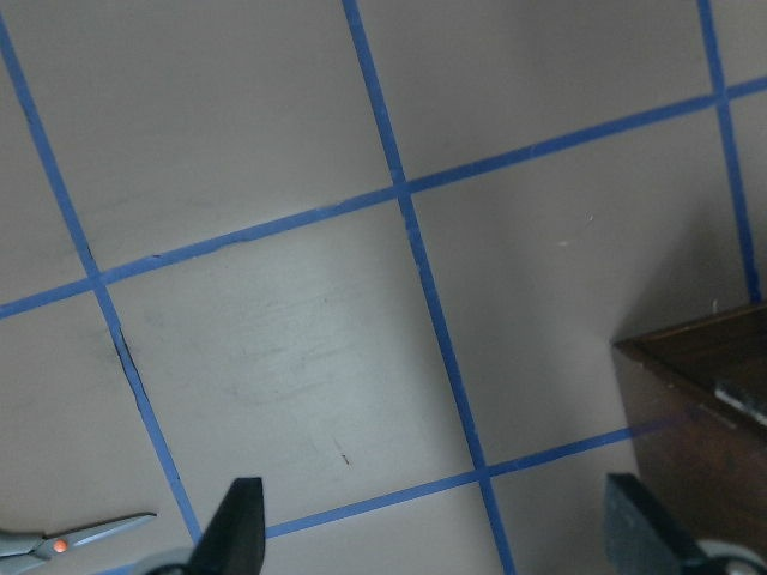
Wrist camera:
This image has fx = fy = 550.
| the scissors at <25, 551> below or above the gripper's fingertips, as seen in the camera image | below |
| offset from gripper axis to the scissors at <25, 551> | 29 centimetres left / 17 centimetres down |
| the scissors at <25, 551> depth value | 42 centimetres |
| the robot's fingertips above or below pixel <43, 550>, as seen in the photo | above |
